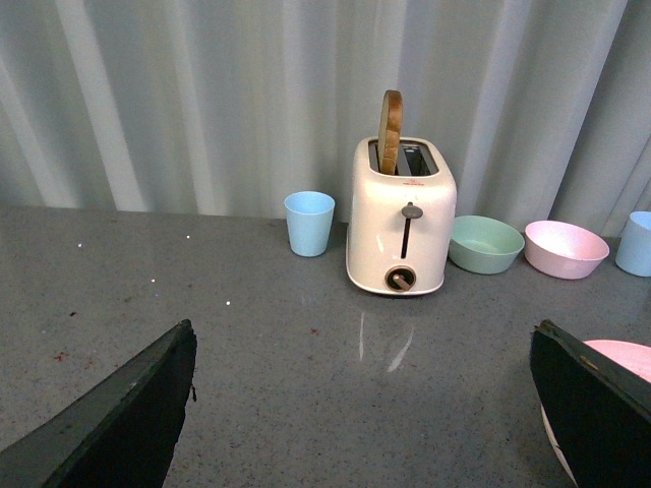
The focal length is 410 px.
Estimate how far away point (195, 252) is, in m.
0.646
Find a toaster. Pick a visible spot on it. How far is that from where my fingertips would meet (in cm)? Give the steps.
Where the fingertips would meet: pixel (360, 335), depth: about 10.2 cm
Toaster: pixel (401, 223), depth: about 48.9 cm
Forward = object depth - fingertip depth = 48.9 - 10.2 = 38.7 cm
Right of the fingertips: about 8.3 cm
Down from the fingertips: about -5.4 cm
Straight-line distance = sqrt(forward^2 + right^2 + down^2) = sqrt(38.7^2 + 8.3^2 + (-5.4)^2) = 39.9 cm
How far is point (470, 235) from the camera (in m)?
0.702
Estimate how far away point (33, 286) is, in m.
0.561
